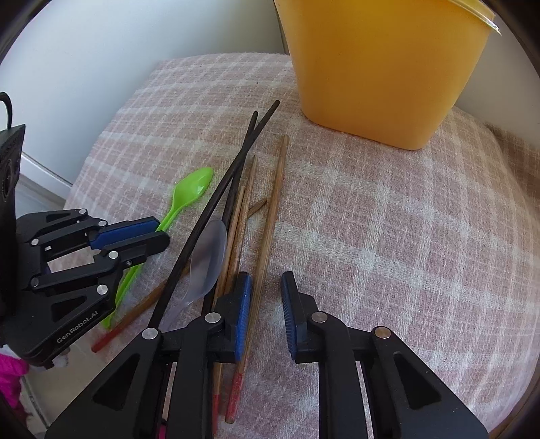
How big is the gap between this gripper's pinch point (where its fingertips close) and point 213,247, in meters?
0.04

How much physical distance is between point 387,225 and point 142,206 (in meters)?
0.19

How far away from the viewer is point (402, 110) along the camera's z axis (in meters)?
0.10

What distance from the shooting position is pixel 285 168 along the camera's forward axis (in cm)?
14.5

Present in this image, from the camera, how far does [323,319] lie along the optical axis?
76mm

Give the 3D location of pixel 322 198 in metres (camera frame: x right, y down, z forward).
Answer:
(0.037, -0.017, 0.133)

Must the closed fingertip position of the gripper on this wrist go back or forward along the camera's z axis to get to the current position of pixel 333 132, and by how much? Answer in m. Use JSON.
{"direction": "forward", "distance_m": 0.019}

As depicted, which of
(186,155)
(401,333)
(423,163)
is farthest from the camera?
(186,155)

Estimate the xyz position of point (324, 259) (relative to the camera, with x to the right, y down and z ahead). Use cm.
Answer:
(3.5, 2.1, 12.0)

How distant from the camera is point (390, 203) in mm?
123

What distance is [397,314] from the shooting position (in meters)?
0.10

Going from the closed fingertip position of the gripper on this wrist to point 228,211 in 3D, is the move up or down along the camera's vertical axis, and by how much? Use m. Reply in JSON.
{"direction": "up", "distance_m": 0.045}

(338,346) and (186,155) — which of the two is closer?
(338,346)

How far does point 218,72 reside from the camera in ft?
0.70

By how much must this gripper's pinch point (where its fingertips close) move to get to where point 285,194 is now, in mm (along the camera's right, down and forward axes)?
(12, -57, 10)

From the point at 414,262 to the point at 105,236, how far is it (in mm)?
213

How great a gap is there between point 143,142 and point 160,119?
36mm

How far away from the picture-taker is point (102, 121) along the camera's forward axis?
28.0cm

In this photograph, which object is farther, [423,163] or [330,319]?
[423,163]

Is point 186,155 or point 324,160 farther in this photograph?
point 186,155

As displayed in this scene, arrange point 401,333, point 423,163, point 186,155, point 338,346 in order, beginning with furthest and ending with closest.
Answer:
point 186,155
point 423,163
point 401,333
point 338,346

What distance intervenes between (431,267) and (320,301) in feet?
0.26

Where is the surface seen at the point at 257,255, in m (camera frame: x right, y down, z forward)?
(-0.006, 0.020, 0.129)

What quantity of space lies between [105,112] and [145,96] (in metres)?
0.13

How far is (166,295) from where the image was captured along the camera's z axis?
12.6 cm

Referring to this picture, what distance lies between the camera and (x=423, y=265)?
0.10m

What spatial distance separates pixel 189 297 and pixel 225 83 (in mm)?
224
